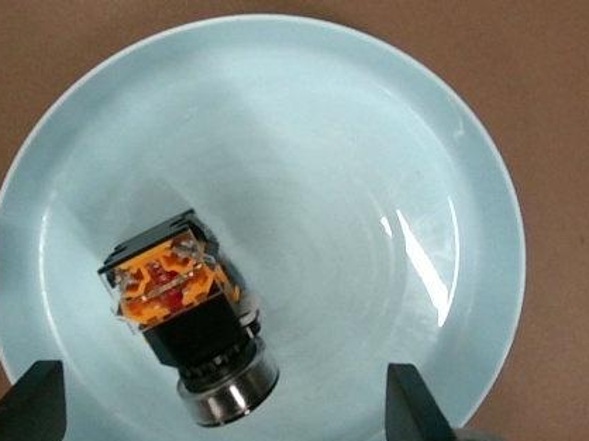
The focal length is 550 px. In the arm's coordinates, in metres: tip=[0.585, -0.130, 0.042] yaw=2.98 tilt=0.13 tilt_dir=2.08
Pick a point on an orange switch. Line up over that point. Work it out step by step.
Orange switch: at (186, 314)
Where the gripper would land: (224, 366)
Gap right in the picture ≈ -0.011 m
Gap up in the picture ≈ 0.017 m
Picture right, in the arm's axes = (cos(yaw), sin(yaw)) = (cos(2.98), sin(2.98)) = (-0.987, 0.161)
Picture up, in the arm's axes = (-sin(yaw), cos(yaw)) = (-0.161, -0.987)
Move = gap right * picture right + gap up * picture up = -0.011 * (-0.987, 0.161) + 0.017 * (-0.161, -0.987) = (0.008, -0.019) m
Goal = tip + move = (0.585, -0.130) + (0.008, -0.019) = (0.593, -0.149) m
Distance to move = sqrt(0.008^2 + (-0.019)^2) = 0.021 m
Lined up to begin with (within 0.02 m)? 0.021 >= 0.02, so no
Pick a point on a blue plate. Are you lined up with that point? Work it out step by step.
Blue plate: at (271, 95)
Where the gripper would land: (224, 366)
Gap right in the picture ≈ 0.019 m
Gap up in the picture ≈ 0.086 m
Picture right, in the arm's axes = (cos(yaw), sin(yaw)) = (cos(2.98), sin(2.98)) = (-0.987, 0.161)
Picture up, in the arm's axes = (-sin(yaw), cos(yaw)) = (-0.161, -0.987)
Move = gap right * picture right + gap up * picture up = 0.019 * (-0.987, 0.161) + 0.086 * (-0.161, -0.987) = (-0.033, -0.082) m
Goal = tip + move = (0.585, -0.130) + (-0.033, -0.082) = (0.552, -0.212) m
Distance to move = sqrt((-0.033)^2 + (-0.082)^2) = 0.088 m
Lined up (within 0.02 m)? 0.088 >= 0.02, so no
